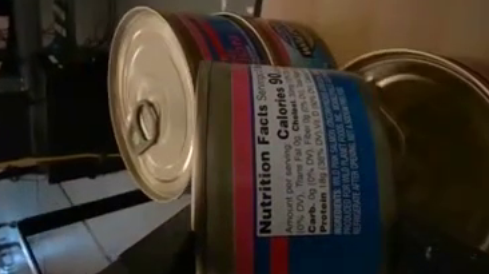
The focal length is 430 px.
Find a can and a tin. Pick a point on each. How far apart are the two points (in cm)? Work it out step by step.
Can: pixel (298, 142), depth ≈ 9.4 cm
Tin: pixel (165, 42), depth ≈ 16.7 cm
Gap across the image ≈ 6.1 cm
Depth gap = 16.7 − 9.4 = 7.3 cm
Straight-line distance = √(gap across the image² + depth gap²) = √(6.1² + 7.3²) = 9.5 cm
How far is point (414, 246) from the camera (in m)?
0.09
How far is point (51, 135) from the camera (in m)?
1.91
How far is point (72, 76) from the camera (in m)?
1.89
